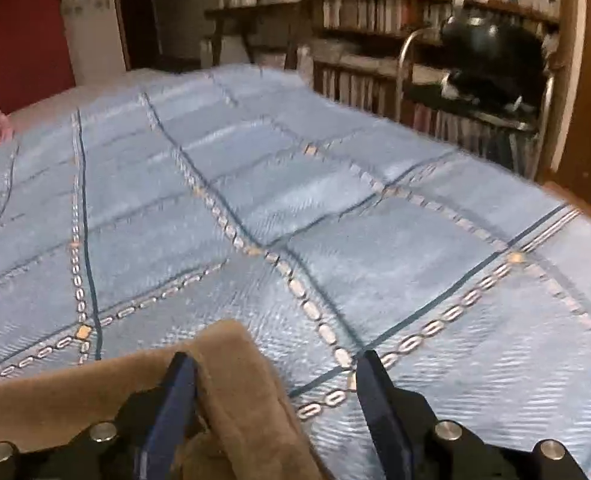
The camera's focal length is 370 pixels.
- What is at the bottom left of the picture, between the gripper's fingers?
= A piece of brown fabric
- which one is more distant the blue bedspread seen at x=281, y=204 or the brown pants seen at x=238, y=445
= blue bedspread
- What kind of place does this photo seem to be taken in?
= It looks like a bedroom with shelves along the far side.
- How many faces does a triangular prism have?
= Five
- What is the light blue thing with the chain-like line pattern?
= A bedspread
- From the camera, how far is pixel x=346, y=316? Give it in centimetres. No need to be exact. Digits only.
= 20
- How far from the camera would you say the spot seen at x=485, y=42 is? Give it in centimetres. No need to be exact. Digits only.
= 112
